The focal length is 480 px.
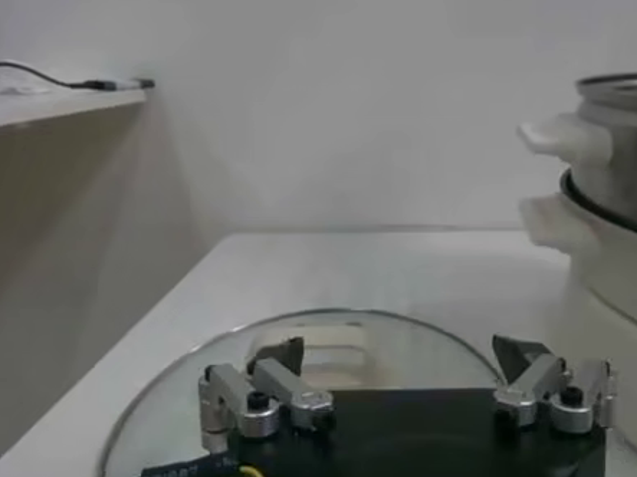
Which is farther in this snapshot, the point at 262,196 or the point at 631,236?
the point at 262,196

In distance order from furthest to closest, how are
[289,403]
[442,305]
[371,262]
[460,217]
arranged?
[460,217]
[371,262]
[442,305]
[289,403]

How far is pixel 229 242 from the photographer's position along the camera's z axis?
0.703 m

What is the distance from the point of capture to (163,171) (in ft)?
2.374

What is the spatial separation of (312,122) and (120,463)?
469 millimetres

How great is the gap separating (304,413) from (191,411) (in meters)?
0.237

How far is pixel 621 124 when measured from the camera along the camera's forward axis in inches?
9.69

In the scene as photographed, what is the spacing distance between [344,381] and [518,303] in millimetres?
232

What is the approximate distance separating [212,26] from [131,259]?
14.79 inches

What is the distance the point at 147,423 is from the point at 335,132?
435 millimetres

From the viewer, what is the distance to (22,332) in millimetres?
861

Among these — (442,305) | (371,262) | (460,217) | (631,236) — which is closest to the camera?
(631,236)

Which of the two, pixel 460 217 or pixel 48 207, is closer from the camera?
pixel 460 217

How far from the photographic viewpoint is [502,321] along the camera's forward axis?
0.436m

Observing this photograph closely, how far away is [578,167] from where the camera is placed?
0.299m

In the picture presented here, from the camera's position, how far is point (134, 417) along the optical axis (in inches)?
14.38

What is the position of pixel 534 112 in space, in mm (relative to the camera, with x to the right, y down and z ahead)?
(283, -165, 594)

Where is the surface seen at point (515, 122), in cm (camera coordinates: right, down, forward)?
(26.1, -15.3, 60.3)

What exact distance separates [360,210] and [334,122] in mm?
130

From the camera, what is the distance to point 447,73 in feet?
1.967

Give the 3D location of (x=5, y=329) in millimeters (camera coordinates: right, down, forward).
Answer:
(-529, 155, 865)

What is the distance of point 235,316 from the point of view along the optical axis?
1.638 ft

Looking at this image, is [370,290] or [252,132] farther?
[252,132]
